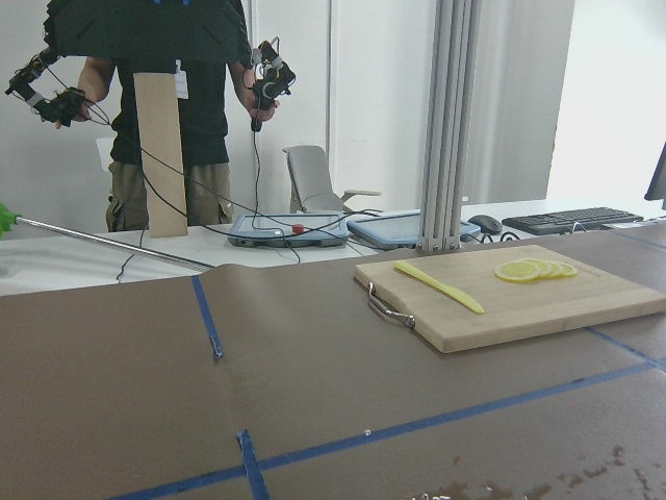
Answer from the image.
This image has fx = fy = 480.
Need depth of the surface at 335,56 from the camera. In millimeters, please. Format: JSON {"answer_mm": 2561}
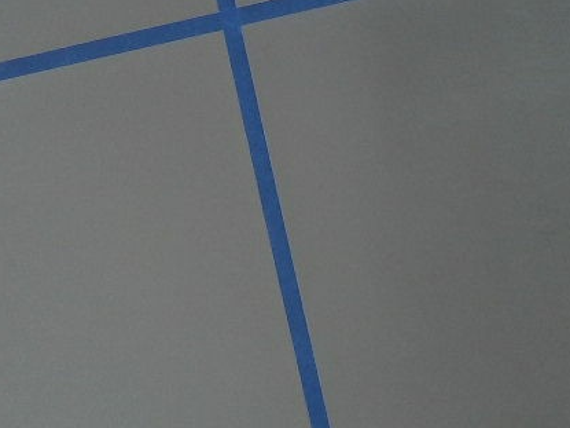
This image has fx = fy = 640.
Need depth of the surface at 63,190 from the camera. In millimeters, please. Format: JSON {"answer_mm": 346}
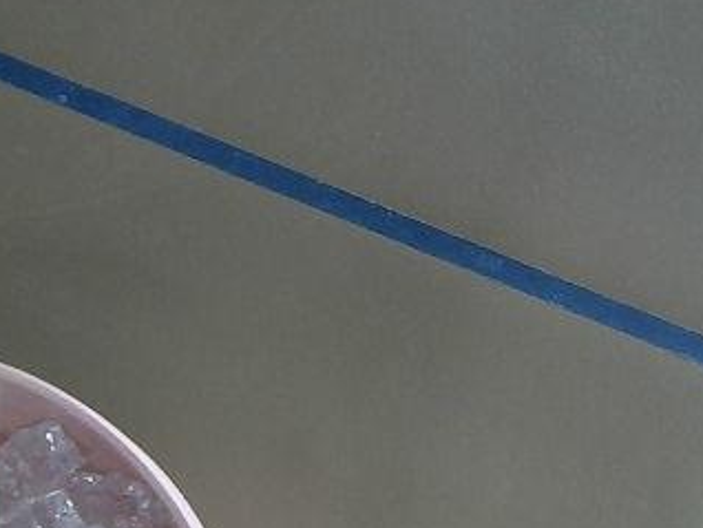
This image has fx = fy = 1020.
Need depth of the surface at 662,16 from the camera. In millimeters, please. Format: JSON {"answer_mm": 383}
